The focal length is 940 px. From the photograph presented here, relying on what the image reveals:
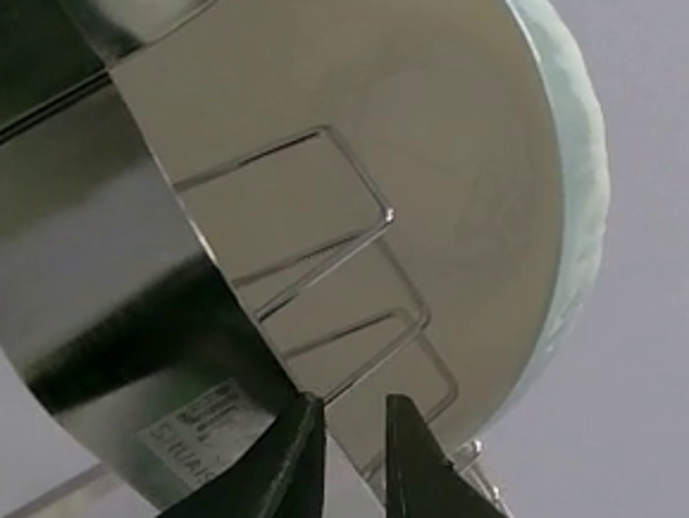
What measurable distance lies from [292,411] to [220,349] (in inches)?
0.56

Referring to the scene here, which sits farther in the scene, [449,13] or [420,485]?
[449,13]

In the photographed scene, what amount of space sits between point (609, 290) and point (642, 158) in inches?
4.16

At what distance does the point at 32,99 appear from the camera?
14.0cm

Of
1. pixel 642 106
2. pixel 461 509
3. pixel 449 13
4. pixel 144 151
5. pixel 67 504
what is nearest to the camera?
pixel 461 509

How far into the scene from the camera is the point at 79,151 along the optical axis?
138 mm

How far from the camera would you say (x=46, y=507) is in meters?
0.535

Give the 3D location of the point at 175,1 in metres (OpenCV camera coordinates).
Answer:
(-0.025, -0.037, 0.139)

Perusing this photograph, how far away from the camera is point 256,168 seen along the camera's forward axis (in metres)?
0.164

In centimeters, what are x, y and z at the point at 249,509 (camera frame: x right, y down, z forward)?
(-1.0, 2.6, 9.5)

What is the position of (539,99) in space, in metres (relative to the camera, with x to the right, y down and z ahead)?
(0.034, -0.027, 0.160)

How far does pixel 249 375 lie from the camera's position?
0.465ft

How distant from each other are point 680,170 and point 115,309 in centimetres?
64.3

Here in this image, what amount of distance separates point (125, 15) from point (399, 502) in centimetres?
8.1

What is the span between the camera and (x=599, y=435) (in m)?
0.773

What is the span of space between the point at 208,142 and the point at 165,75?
0.013 meters

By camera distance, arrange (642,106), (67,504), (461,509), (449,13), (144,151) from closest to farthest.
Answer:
1. (461,509)
2. (144,151)
3. (449,13)
4. (67,504)
5. (642,106)

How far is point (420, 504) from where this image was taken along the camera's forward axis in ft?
0.316

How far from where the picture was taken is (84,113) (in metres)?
0.139

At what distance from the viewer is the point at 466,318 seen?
6.81 inches

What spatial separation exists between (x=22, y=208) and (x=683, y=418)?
2.472 feet

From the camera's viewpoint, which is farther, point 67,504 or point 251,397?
point 67,504

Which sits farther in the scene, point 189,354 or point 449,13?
point 449,13
